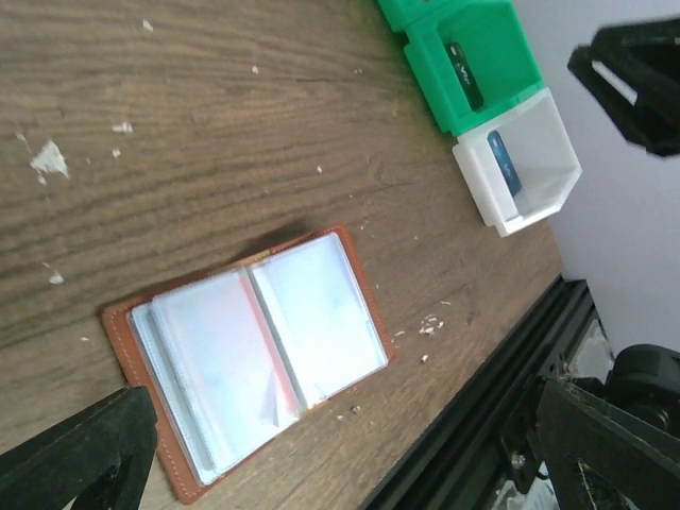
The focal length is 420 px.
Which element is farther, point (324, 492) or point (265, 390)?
point (324, 492)

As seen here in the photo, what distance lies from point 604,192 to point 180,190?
0.63 meters

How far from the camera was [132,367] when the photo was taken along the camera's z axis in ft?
0.65

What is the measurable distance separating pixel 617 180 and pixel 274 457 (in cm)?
63.0

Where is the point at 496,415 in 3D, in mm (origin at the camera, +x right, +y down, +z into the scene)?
(149, 154, 406)

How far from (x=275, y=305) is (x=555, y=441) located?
18.3cm

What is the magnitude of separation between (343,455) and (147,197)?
20.2cm

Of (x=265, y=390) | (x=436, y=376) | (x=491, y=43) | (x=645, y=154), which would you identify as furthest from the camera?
(x=645, y=154)

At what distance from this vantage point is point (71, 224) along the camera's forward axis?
19.9 centimetres

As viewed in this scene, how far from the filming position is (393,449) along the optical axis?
306 millimetres

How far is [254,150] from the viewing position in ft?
0.94

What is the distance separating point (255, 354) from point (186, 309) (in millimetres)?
46

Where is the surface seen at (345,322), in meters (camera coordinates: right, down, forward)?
(0.001, 0.041, 0.266)

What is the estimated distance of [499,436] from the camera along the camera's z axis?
38.7cm

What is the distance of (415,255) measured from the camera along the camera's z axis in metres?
0.38

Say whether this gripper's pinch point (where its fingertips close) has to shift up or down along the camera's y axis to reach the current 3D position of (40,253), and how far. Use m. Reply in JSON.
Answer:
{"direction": "up", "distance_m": 0.037}

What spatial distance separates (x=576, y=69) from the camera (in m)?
0.27

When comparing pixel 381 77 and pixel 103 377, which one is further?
pixel 381 77

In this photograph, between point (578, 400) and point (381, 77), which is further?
point (381, 77)

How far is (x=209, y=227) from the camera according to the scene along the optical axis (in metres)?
0.25

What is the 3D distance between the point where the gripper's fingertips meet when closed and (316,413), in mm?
186

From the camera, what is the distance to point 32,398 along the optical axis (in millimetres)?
173

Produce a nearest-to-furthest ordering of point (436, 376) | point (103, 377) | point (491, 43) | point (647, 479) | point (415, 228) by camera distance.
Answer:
point (647, 479) < point (103, 377) < point (436, 376) < point (415, 228) < point (491, 43)

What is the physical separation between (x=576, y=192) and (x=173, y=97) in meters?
0.62

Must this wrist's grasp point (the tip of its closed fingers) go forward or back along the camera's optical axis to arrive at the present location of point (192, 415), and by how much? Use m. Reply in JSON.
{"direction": "forward", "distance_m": 0.111}

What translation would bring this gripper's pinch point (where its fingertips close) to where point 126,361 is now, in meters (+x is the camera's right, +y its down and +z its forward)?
(-0.104, 0.014, 0.101)

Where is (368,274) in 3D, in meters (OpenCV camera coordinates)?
(0.019, 0.013, 0.334)
